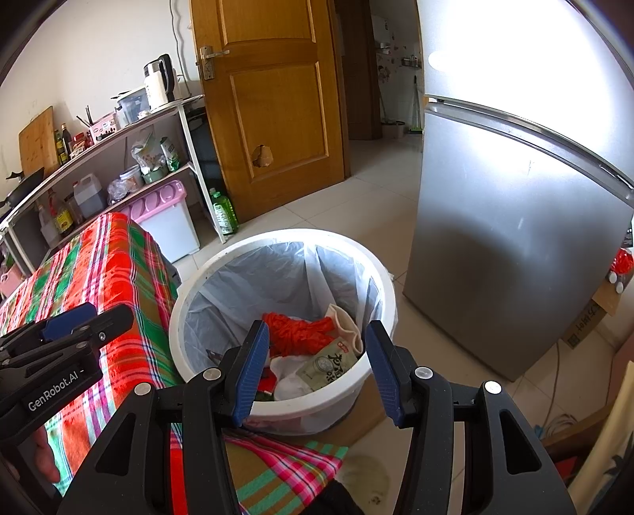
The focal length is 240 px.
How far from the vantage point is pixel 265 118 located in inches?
42.02

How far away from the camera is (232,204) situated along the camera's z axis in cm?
122.4

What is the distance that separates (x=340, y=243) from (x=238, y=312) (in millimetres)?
172

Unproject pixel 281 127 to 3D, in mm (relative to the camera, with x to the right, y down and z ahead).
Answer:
(-180, -744, 1147)

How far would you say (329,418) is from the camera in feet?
0.684

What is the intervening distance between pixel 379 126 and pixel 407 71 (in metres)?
1.153

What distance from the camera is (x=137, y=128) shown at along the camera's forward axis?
699 millimetres

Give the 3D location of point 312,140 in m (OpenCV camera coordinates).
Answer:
(-0.016, -0.740, 1.296)

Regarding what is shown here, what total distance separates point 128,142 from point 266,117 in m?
0.818

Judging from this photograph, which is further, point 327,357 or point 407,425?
point 327,357

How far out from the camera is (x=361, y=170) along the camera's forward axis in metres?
1.759

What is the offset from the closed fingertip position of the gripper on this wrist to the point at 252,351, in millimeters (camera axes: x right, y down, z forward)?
(-26, -3, -39)

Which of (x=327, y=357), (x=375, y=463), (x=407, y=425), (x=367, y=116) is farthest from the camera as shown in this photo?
(x=367, y=116)

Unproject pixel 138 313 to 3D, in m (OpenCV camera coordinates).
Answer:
(-0.193, 0.051, 0.211)

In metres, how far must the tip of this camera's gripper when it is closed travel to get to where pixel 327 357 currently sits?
0.189

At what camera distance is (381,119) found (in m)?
2.557

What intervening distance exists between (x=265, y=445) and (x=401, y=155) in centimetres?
238.0

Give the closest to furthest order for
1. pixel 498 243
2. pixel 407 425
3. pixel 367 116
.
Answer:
1. pixel 407 425
2. pixel 498 243
3. pixel 367 116

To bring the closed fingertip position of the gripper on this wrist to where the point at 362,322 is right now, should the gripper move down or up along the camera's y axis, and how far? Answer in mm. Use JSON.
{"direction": "down", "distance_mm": 36}

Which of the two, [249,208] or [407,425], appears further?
[249,208]

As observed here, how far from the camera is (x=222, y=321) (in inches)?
12.31

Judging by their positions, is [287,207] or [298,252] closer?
[298,252]

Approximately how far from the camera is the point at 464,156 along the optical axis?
37.8 centimetres

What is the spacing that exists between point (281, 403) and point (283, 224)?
114.7 cm

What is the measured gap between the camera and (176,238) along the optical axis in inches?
41.03

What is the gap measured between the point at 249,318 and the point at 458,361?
2.034 ft

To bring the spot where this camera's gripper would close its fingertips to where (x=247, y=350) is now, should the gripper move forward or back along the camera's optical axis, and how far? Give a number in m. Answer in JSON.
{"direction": "back", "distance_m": 0.039}
